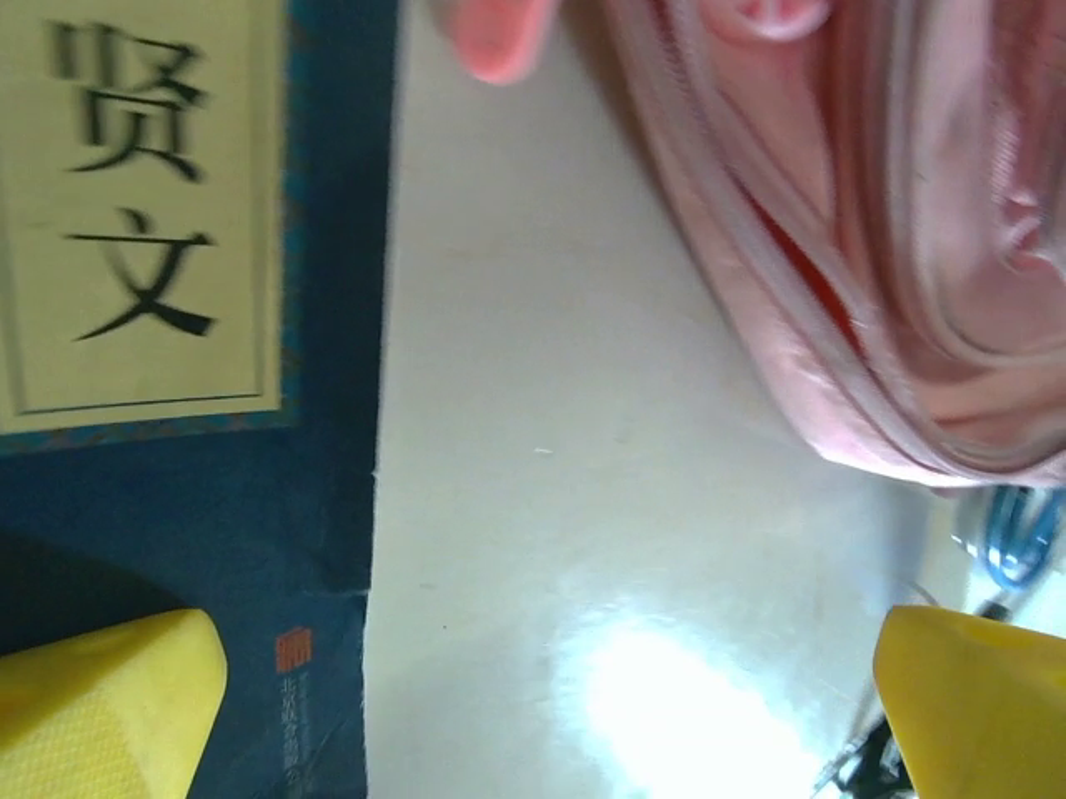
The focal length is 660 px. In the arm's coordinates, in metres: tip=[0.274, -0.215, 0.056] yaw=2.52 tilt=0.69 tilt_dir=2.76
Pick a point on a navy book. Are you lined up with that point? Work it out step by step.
Navy book: pixel (184, 500)
Where the gripper would land if it went straight down: (411, 530)
Offset right in the picture ≈ -0.036 m
Offset up in the picture ≈ 0.020 m
Picture right, in the arm's axes = (cos(yaw), sin(yaw)) = (cos(2.52), sin(2.52)) = (-0.813, 0.582)
Picture up, in the arm's axes = (-sin(yaw), cos(yaw)) = (-0.582, -0.813)
Move = offset right * picture right + offset up * picture up = -0.036 * (-0.813, 0.582) + 0.020 * (-0.582, -0.813) = (0.018, -0.037) m
Target = tip + move = (0.274, -0.215) + (0.018, -0.037) = (0.292, -0.252) m
Distance to move = sqrt(0.018^2 + (-0.037)^2) = 0.041 m
Lined up (within 0.02 m)? 0.041 >= 0.02, so no
